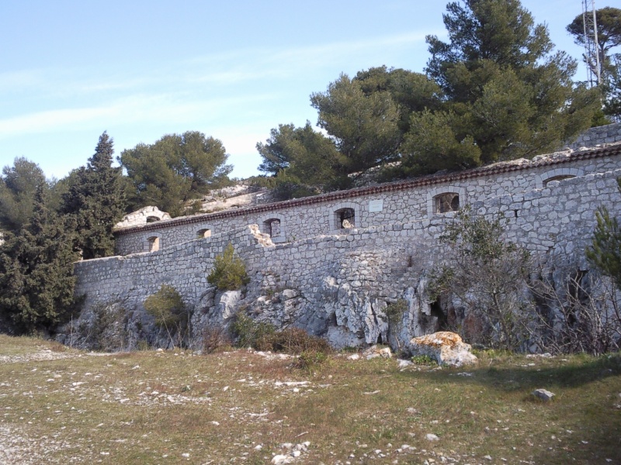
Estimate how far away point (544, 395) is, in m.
8.10
